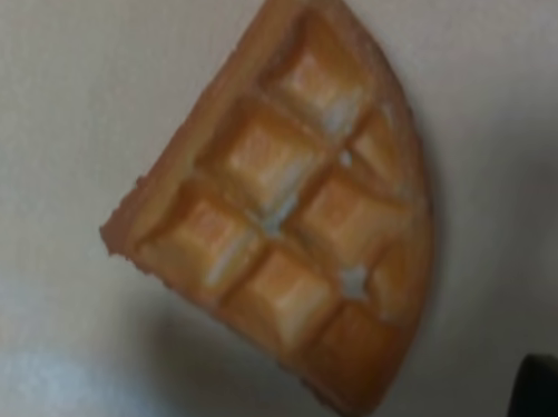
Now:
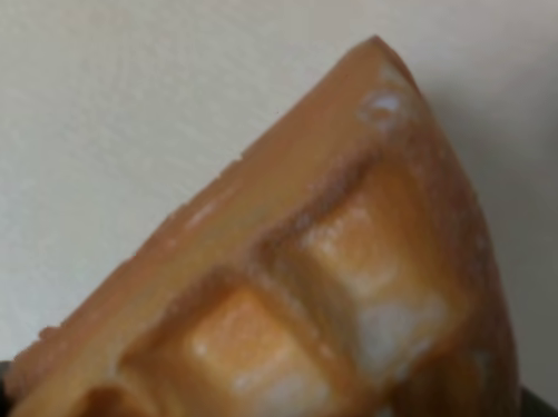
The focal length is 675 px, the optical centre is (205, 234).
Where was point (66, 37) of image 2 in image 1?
[169, 16]
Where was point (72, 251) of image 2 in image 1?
hidden
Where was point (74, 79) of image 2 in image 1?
[175, 52]
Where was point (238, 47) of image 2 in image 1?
hidden
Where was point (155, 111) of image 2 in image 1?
hidden
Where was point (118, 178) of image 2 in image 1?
hidden
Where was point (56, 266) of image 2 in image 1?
hidden
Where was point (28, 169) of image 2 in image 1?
[136, 132]
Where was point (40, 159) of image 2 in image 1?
[147, 123]
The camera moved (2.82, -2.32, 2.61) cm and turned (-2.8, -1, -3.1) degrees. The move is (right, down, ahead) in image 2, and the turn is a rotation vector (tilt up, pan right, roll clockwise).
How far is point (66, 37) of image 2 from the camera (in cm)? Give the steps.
Same point in image 1: (169, 16)
Lens distortion: small
Corrected for the turn = (169, 16) rotated by (2.8, 1, 3.1) degrees = (193, -22)
Disparity in x = 193 - 66 = 127 px
Pixels from centre = 193 - 205 = -12 px
Depth = (focal length * move right - pixels from centre * move ahead) / disparity = (675 * 2.82 - (-12) * 2.61) / 127 = (1903.5 - (-31.32)) / 127 = 1934.82 / 127 = 15.2 cm
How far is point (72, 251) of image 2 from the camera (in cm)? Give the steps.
Same point in image 1: hidden, so can't triangulate
Depth by eye: about 16.8 cm
